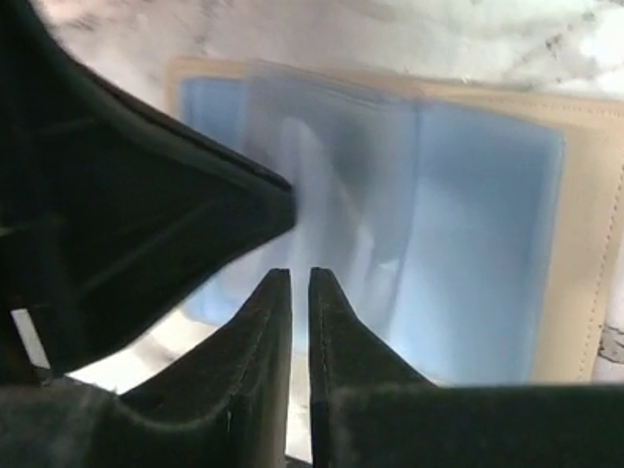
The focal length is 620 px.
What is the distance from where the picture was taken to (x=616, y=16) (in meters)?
0.161

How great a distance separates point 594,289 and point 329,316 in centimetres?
11.4

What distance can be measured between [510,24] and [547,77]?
0.74 inches

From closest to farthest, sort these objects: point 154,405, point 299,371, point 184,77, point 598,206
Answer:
point 154,405 < point 598,206 < point 184,77 < point 299,371

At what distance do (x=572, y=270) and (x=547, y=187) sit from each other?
1.10 inches

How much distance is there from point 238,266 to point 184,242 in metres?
0.068

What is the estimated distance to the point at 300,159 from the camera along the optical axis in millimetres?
206

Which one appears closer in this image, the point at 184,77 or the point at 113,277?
the point at 113,277

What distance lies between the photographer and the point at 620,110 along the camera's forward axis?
168 mm

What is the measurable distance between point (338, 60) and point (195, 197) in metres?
0.069

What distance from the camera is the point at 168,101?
231 millimetres

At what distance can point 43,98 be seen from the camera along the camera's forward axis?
0.395ft

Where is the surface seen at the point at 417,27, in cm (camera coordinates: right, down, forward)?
(3.2, -6.3, 18.4)

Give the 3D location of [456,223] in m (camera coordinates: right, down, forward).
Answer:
(0.046, -0.003, 0.196)

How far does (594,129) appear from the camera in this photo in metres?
0.172

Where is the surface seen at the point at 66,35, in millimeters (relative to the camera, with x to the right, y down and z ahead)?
(-97, -79, 241)

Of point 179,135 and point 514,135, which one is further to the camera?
point 514,135

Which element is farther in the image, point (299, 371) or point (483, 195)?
point (299, 371)

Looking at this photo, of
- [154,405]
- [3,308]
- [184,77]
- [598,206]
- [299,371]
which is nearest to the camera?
[154,405]

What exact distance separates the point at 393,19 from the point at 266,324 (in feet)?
0.388

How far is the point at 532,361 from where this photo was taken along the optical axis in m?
0.202

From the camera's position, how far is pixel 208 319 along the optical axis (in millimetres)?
255

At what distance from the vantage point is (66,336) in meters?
0.142
